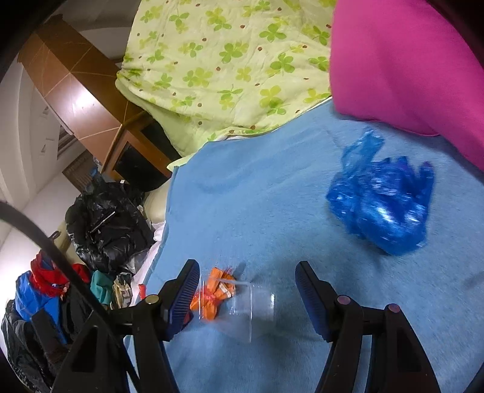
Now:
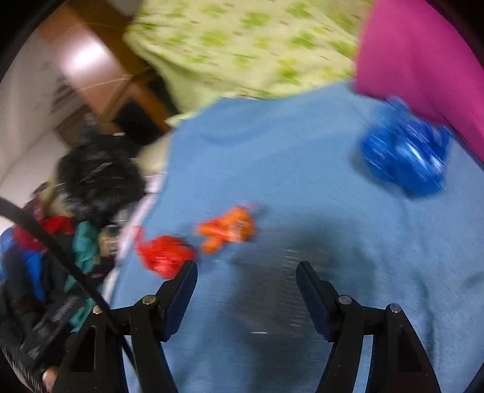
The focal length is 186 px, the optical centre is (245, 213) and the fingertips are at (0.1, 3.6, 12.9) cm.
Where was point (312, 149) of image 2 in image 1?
[291, 197]
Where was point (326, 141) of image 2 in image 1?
[305, 186]
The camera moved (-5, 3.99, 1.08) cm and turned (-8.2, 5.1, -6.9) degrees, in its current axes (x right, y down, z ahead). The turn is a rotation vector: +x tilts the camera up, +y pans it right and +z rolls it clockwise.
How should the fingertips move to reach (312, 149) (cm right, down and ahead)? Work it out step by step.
Match in image 1: (291, 197)
Lens distortion: too large to triangulate
Estimated depth ≈ 24.2 cm
Right of the camera ≈ 9.7 cm
Down from the camera ≈ -9.2 cm
From the fingertips = (right, down, depth) - fingertips = (9.7, -9.2, 24.2) - (0.1, 3.6, 12.9) = (9.6, -12.8, 11.3) cm
Between the fingers? no
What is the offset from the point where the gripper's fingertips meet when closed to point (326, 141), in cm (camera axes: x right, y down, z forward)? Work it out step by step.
Match in image 1: (305, 186)
Lens distortion: too large to triangulate
Estimated depth ≈ 23.6 cm
Right of the camera ≈ 11.8 cm
Down from the camera ≈ -10.5 cm
From the fingertips = (right, down, depth) - fingertips = (11.8, -10.5, 23.6) - (0.1, 3.6, 12.9) = (11.7, -14.1, 10.7) cm
Between the fingers? no
